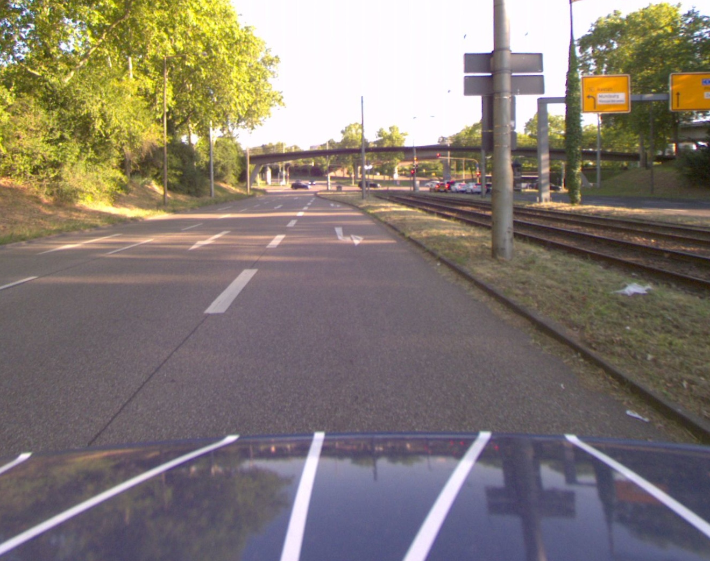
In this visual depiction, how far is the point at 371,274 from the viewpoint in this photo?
890cm

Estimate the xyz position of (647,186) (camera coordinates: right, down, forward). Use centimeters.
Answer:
(2822, -941, 4910)

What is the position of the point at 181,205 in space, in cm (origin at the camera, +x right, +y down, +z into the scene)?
(-1217, -516, 3272)

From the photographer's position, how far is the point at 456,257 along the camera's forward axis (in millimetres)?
9644

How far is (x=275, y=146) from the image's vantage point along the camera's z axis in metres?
73.8

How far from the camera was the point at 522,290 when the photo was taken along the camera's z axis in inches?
266

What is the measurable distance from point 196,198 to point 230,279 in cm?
3629

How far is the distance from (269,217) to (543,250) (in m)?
14.9

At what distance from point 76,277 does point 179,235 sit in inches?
286

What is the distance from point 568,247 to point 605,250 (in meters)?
0.88

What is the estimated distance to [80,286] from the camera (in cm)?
835

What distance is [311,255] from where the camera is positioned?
11208 mm

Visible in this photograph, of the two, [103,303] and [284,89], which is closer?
[103,303]

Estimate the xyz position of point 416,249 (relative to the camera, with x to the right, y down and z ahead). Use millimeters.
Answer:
(1325, -744, 11366)

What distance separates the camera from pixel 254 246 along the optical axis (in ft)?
42.6

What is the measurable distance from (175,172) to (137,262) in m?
32.7

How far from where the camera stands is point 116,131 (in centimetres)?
2348

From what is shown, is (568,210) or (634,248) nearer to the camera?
(634,248)

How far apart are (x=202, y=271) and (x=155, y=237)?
7572mm

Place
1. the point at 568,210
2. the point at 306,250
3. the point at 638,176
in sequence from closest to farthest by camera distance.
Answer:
the point at 306,250, the point at 568,210, the point at 638,176

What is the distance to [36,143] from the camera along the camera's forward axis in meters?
22.1

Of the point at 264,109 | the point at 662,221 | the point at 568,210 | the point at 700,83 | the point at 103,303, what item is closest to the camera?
the point at 103,303

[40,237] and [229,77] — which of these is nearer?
[40,237]
